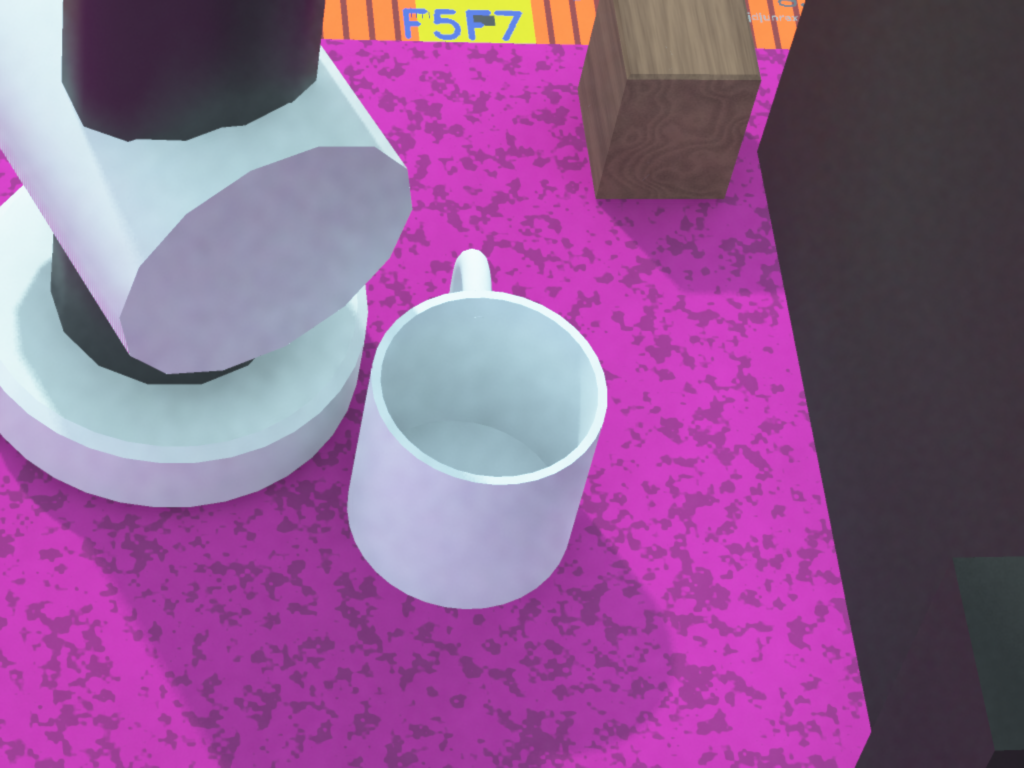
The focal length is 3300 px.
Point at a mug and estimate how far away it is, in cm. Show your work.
Position in the image: (477, 418)
Opposite edges: (427, 602), (516, 296)
Size in the image = sqrt((516 - 427)**2 + (602 - 296)**2) = 319 px
Actual size ~ 10.9 cm
Distance = focal length * actual size / size in the image = 3300 * 10.9 / 319 = 112.8 cm
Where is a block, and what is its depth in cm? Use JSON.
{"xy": [667, 97], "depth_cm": 119.8}
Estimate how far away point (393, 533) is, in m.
1.109
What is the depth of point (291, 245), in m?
1.053
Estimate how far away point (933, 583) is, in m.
0.929
